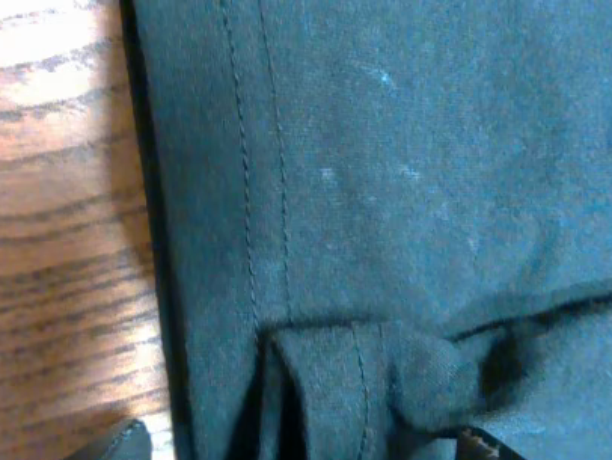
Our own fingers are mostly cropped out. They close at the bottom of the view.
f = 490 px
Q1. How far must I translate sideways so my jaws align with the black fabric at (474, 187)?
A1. 4.0 centimeters to the right.

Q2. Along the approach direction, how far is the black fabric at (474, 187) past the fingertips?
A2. 4.2 centimeters.

